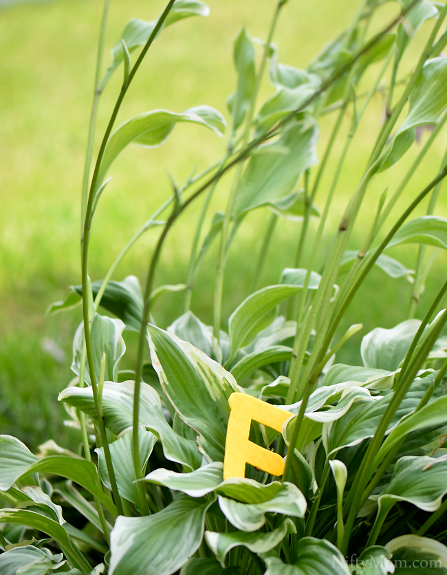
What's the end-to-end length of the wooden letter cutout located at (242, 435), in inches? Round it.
3
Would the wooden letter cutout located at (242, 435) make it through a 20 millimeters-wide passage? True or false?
False.
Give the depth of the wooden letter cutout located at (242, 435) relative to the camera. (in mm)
654
